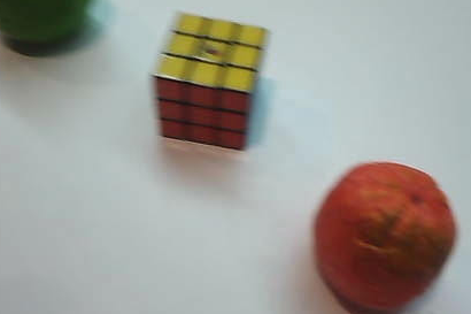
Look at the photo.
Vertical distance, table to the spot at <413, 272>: 5.0 cm.
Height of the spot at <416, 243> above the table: 6.1 cm.
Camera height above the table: 28.0 cm.
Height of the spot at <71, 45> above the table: 0.0 cm.
